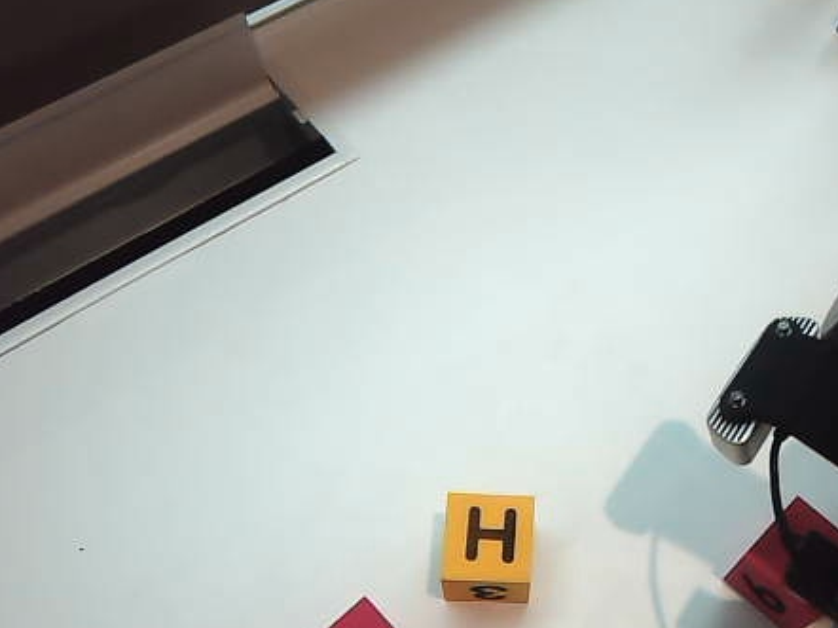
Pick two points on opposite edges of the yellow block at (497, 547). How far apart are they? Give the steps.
Physical span ~ 4.9 cm
Edge pixels: (444, 546), (532, 549)
Span in the image = sqrt((532 - 444)**2 + (549 - 546)**2) = 88 px
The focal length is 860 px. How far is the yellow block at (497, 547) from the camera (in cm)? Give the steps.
Distance = focal length * physical span / span in the image = 860 * 4.9 / 88 = 47.9 cm
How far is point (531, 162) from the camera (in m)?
0.654
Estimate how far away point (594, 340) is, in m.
0.592
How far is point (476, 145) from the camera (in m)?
0.659
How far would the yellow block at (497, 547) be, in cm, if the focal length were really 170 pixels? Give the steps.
Distance = focal length * physical span / span in the image = 170 * 4.9 / 88 = 9.5 cm
